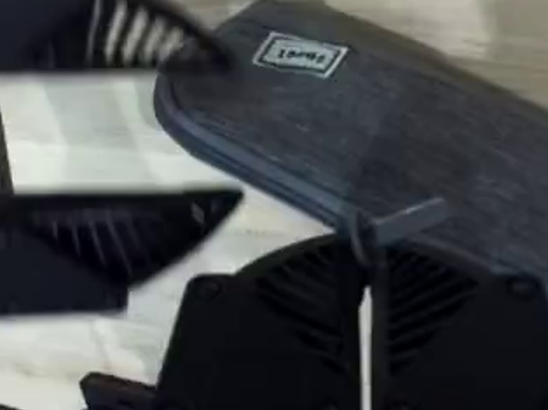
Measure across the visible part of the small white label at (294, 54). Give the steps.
True size ≈ 3.6 cm
Edges: (258, 47), (340, 64)
Size in pixels = √((340 − 258)² + (64 − 47)²) = 84 px
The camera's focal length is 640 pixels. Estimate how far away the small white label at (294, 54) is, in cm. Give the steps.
Distance = focal length × true size / size in pixels = 640 × 3.6 / 84 = 27.4 cm
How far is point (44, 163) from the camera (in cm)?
42.2
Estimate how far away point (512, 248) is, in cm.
22.0
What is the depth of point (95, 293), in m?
0.23
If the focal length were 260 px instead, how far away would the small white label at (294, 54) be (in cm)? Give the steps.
Distance = focal length × true size / size in pixels = 260 × 3.6 / 84 = 11.1 cm
